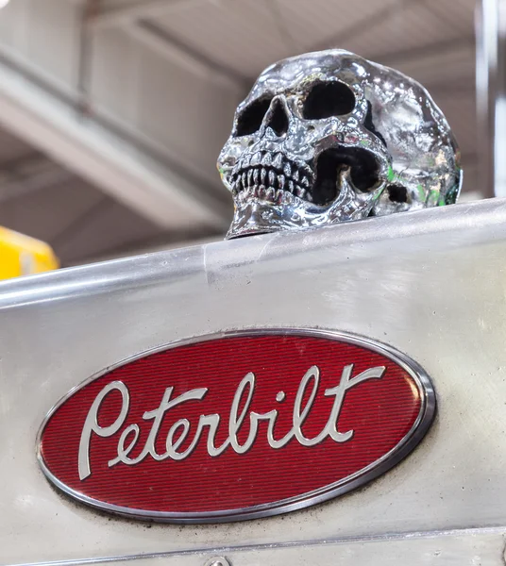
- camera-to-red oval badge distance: 105.2 centimetres
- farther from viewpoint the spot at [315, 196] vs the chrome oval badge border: the spot at [315, 196]
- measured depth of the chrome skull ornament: 127.4 centimetres
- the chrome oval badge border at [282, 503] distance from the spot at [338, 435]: 5.6 centimetres
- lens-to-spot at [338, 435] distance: 101.6 centimetres
